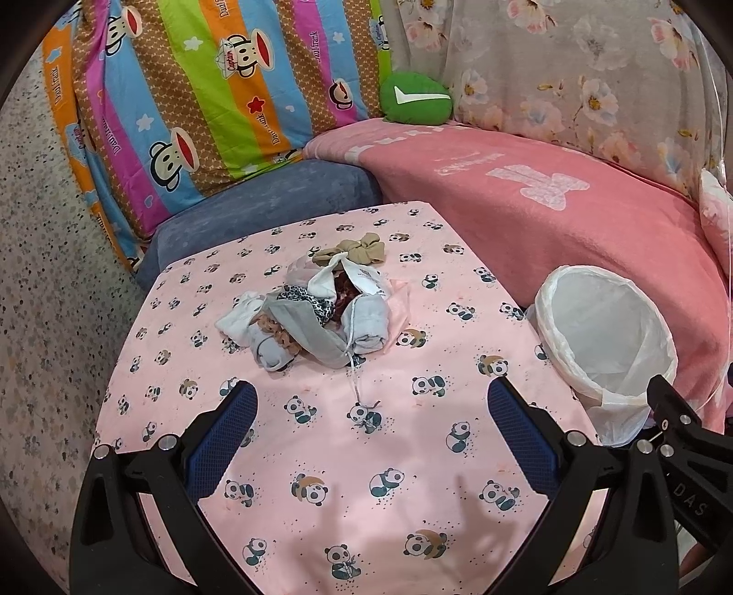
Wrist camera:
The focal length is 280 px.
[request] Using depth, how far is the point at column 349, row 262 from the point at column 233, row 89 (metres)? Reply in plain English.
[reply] The vector from the point at column 349, row 262 to the point at column 233, row 89 has a length of 0.853 metres.
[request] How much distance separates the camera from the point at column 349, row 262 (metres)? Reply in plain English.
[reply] The camera is separated from the point at column 349, row 262 by 0.399 metres.
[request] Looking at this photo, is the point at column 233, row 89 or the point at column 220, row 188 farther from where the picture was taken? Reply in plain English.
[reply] Measured from the camera, the farther of the point at column 233, row 89 and the point at column 220, row 188 is the point at column 220, row 188.
